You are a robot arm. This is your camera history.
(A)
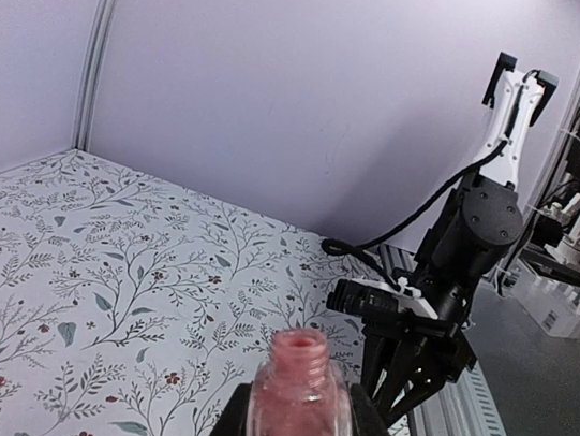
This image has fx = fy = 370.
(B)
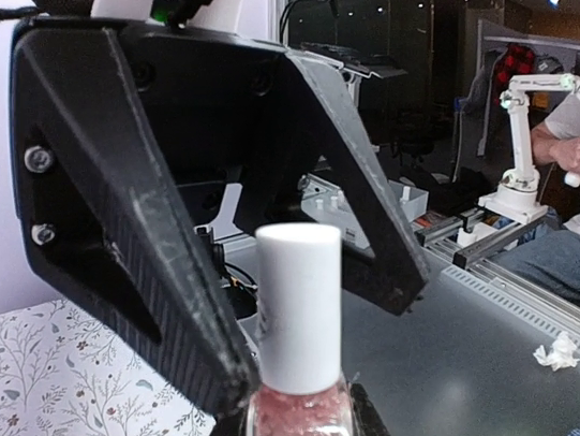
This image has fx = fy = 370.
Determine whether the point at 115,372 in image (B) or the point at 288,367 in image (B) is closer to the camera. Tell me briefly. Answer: Going with the point at 288,367 in image (B).
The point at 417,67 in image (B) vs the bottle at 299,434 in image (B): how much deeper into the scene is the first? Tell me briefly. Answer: Around 371.5cm deeper.
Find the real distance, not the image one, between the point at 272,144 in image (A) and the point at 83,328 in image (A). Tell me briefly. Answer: I'd say 50.2cm.
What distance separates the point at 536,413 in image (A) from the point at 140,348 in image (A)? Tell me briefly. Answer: Estimated: 50.0cm.
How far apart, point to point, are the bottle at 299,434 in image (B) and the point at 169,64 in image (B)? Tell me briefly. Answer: I get 9.2cm.
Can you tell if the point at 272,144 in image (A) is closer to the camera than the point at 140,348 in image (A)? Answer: No
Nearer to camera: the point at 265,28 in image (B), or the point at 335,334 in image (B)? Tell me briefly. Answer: I'd say the point at 335,334 in image (B).
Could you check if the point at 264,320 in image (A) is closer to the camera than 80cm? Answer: Yes
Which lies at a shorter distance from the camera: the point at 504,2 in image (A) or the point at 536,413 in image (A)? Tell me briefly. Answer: the point at 536,413 in image (A)
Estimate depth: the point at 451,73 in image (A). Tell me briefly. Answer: It's roughly 62.0cm from the lens.
